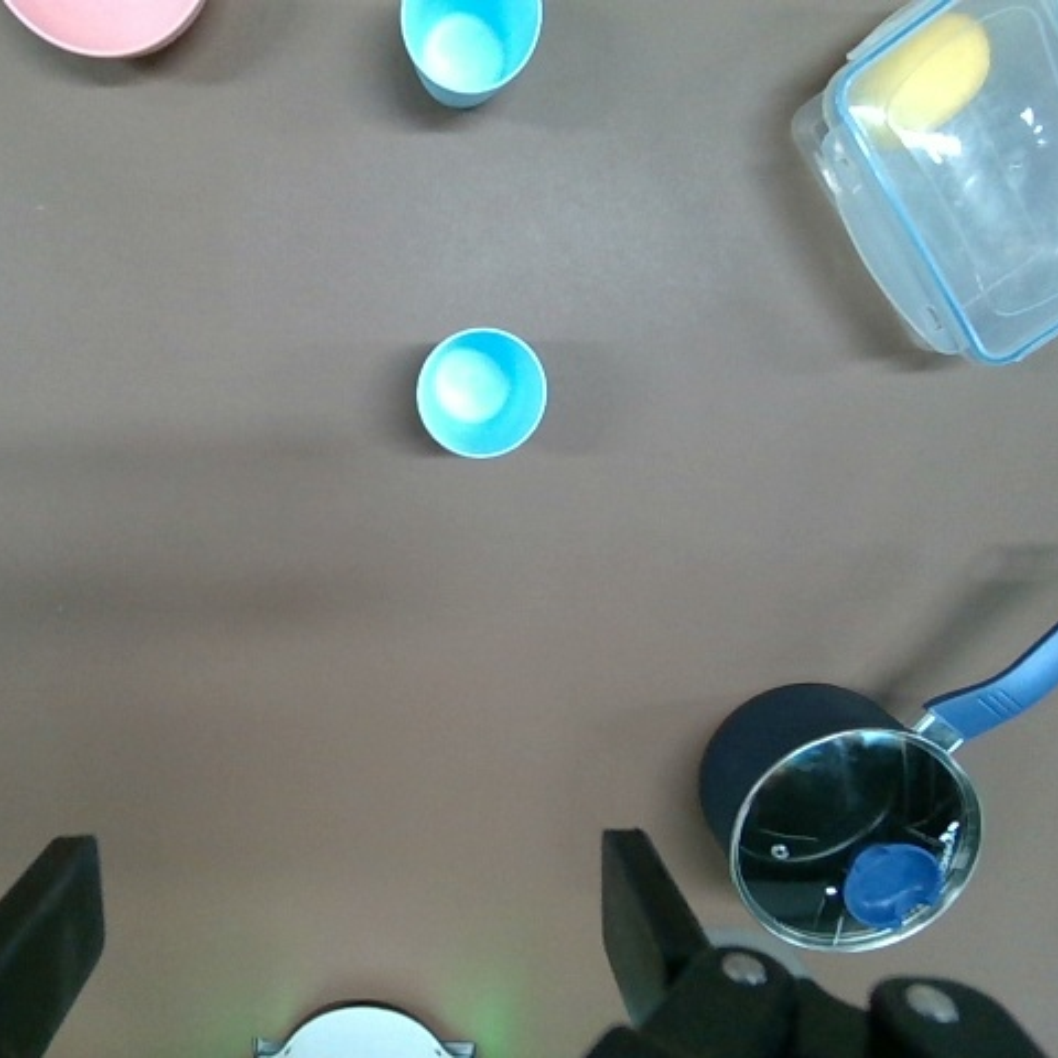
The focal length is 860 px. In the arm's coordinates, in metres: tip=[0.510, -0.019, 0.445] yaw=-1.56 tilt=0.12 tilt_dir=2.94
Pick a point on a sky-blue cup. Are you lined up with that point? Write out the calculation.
Sky-blue cup: pixel (481, 395)
Where the gripper would land: (404, 472)
Gap right in the image: about 0.053 m
Gap up in the image: about 0.054 m
Image right, in the arm's axes = (cos(yaw), sin(yaw)) = (cos(-1.56), sin(-1.56)) = (0.011, -1.000)
Image up, in the arm's axes = (-sin(yaw), cos(yaw)) = (1.000, 0.011)
Move = gap right * image right + gap up * image up = 0.053 * (0.011, -1.000) + 0.054 * (1.000, 0.011) = (0.055, -0.052) m
New position = tip + move = (0.510, -0.019) + (0.055, -0.052) = (0.565, -0.071) m
Distance to move = sqrt(0.055^2 + (-0.052)^2) = 0.076 m
Lined up (within 0.02 m)? 0.076 >= 0.02, so no
